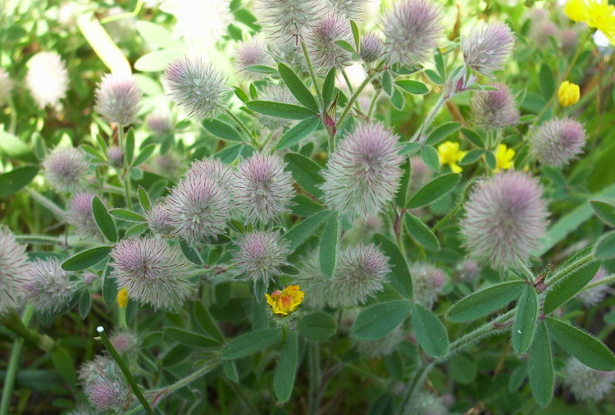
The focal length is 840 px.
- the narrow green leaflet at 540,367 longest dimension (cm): 1.7
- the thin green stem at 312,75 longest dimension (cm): 1.5
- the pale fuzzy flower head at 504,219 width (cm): 1.5
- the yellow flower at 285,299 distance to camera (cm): 16.9
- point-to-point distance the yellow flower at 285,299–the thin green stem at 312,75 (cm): 4.5
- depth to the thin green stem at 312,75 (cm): 16.5
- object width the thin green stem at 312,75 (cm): 0.1
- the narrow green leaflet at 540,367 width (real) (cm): 0.5
